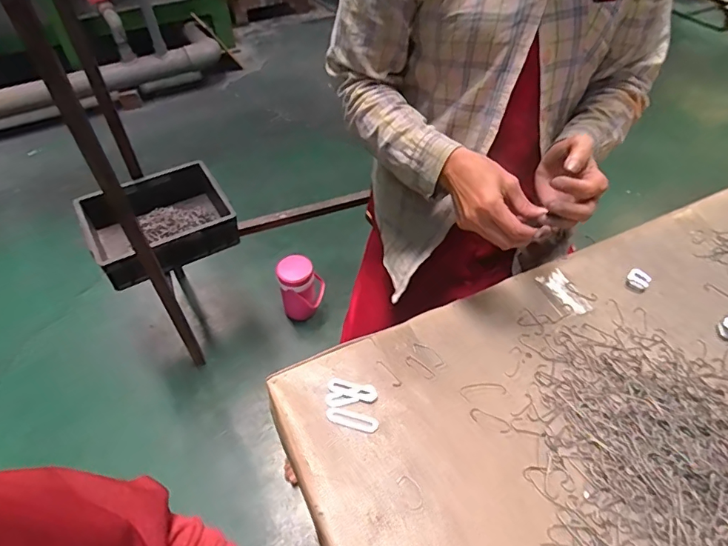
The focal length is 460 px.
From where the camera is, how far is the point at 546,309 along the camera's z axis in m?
0.599

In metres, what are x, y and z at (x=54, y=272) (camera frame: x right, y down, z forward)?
(-1.106, -0.003, 1.660)

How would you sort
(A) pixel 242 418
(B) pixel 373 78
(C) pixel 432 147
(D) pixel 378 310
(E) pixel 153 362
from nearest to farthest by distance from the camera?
(C) pixel 432 147 < (B) pixel 373 78 < (D) pixel 378 310 < (A) pixel 242 418 < (E) pixel 153 362

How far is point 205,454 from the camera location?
1.288m

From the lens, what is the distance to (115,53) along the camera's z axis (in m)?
2.431

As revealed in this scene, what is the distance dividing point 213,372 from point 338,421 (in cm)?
106.2

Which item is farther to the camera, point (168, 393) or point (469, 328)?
point (168, 393)

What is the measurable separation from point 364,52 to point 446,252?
0.961 feet

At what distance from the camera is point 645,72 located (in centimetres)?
62.6

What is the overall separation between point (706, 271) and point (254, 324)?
1243 mm

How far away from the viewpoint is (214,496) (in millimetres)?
1215

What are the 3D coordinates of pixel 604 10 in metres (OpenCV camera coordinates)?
(0.272, -0.296, 0.526)

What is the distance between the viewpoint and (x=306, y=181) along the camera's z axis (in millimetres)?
2113

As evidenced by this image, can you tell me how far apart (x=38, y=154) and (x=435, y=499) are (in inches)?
89.89

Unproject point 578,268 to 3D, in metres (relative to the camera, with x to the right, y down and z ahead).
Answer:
(0.299, -0.006, 0.648)

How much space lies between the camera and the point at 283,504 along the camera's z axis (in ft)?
3.897

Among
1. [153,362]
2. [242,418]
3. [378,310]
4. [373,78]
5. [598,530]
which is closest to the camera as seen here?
[598,530]

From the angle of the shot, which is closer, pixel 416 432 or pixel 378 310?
pixel 416 432

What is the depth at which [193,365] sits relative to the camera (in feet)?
4.856

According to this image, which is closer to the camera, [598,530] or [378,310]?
[598,530]

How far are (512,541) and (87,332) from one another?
5.097ft

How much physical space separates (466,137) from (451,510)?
43.5 centimetres

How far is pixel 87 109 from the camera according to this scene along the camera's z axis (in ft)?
7.652
